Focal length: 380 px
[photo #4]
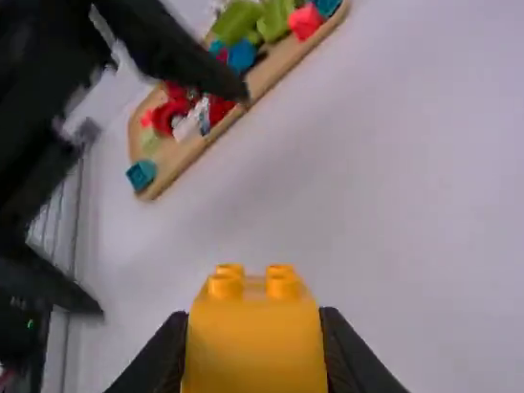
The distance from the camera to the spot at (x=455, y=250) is 233 millimetres.
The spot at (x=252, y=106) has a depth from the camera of 465 millimetres.
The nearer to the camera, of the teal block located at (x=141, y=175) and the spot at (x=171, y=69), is the spot at (x=171, y=69).
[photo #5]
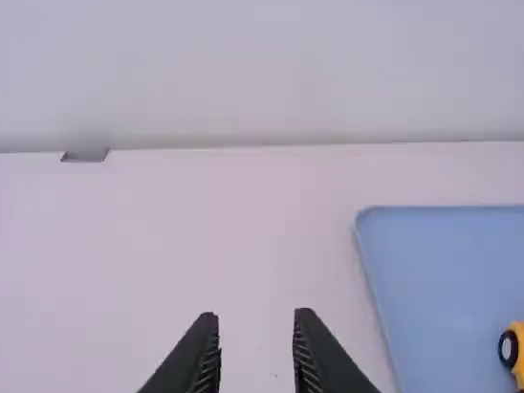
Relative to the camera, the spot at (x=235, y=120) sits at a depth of 564 millimetres.
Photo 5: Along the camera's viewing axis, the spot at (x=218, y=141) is 585 millimetres out.
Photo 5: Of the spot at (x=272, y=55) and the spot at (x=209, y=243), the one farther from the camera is the spot at (x=272, y=55).
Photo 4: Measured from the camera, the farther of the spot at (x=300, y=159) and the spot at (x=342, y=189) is the spot at (x=300, y=159).
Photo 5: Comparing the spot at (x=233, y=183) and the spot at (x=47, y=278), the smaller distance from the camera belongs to the spot at (x=47, y=278).
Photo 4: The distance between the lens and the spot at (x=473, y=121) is 268 millimetres.
